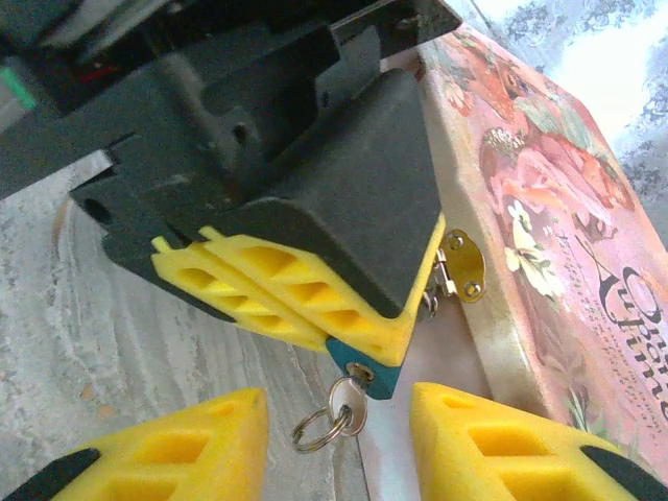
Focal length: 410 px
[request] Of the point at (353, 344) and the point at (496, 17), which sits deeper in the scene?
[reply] The point at (496, 17)
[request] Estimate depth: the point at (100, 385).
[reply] 4.9 in
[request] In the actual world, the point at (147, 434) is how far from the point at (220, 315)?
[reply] 1.4 in
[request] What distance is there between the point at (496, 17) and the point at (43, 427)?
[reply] 24.1 in
